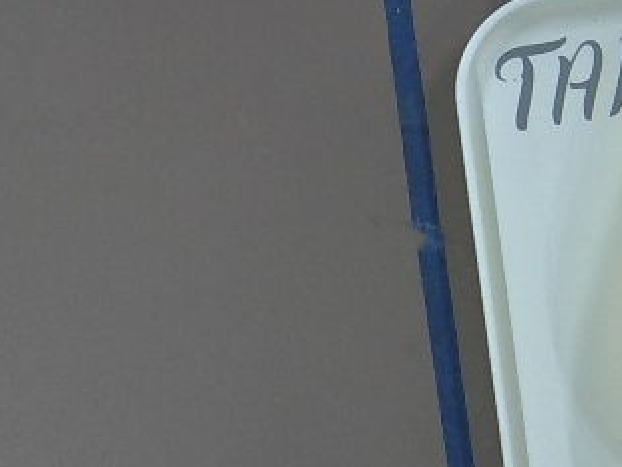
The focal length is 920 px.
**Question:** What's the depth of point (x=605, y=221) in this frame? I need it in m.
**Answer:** 0.352 meters.

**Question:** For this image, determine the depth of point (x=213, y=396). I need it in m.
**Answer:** 0.356 meters.

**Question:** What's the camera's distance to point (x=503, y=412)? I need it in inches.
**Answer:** 14.0 inches.

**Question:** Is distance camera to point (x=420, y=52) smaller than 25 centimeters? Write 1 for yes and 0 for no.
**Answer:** 0

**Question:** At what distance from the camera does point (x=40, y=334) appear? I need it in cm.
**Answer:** 35.1 centimeters.

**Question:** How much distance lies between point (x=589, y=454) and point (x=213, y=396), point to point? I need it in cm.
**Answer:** 14.3 centimeters.

